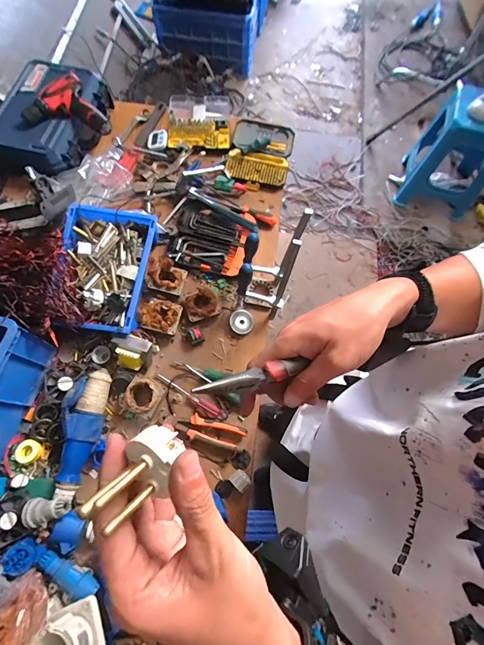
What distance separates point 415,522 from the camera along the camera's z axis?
0.286 meters

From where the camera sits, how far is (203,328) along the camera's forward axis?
0.863 metres

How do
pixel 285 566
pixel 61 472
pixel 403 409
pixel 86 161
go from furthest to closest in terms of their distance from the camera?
pixel 86 161, pixel 61 472, pixel 403 409, pixel 285 566

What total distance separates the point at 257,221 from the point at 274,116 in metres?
1.729

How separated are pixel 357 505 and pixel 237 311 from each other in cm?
58.0

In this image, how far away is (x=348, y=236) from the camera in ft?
6.177

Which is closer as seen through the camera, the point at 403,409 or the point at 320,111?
the point at 403,409

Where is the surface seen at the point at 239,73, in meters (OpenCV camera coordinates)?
(-0.020, -1.780, 2.412)

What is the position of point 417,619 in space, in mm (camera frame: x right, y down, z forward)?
(128, 217, 246)

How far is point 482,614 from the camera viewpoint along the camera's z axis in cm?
20.8

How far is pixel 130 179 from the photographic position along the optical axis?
984 mm

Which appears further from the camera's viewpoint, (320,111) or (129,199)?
(320,111)

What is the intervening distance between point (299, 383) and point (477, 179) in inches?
88.60

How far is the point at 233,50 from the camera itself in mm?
2330

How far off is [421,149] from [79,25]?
7.017ft

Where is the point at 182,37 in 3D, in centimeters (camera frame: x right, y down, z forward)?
(-39.9, -190.2, 225.1)

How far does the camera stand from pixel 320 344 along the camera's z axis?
269 millimetres

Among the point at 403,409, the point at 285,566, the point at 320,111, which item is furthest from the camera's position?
the point at 320,111

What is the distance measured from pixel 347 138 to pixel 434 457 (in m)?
2.480

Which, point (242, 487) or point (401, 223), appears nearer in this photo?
point (242, 487)

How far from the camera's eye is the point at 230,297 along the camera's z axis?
0.903 m

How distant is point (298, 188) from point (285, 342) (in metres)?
1.974

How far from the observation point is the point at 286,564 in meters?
0.243
